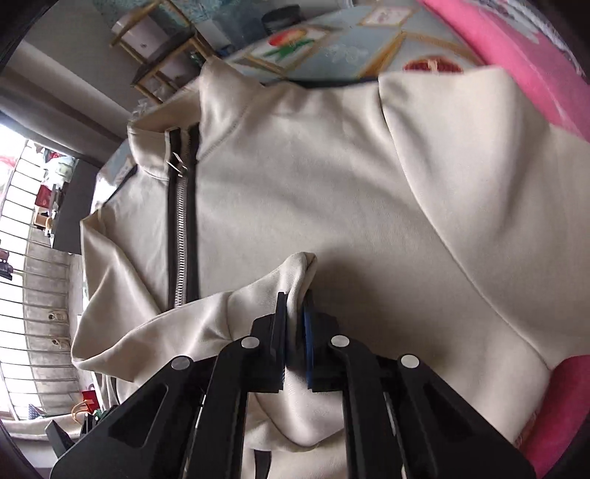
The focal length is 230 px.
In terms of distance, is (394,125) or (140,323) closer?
(394,125)

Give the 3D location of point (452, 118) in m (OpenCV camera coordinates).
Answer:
(0.106, -0.084, 0.107)

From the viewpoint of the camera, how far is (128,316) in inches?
7.62

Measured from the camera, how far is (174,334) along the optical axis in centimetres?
14.6

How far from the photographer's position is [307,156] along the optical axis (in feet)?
0.539

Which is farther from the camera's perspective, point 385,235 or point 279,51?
point 279,51

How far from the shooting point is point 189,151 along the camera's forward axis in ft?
0.708

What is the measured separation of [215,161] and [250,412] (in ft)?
0.693

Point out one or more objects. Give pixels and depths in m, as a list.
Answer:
- sleeve cuff (298,273): 0.118 m

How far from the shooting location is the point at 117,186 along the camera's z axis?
30.0 centimetres

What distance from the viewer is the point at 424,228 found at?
0.119m

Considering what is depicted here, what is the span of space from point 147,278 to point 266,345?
0.185 meters

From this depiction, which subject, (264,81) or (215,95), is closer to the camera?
(215,95)

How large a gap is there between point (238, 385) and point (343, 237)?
103mm

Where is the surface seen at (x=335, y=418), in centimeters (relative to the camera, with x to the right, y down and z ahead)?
(2.4, 9.9, 10.1)

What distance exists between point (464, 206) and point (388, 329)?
8.6 cm

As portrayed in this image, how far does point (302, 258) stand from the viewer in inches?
4.87

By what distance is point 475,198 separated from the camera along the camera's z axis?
102 mm
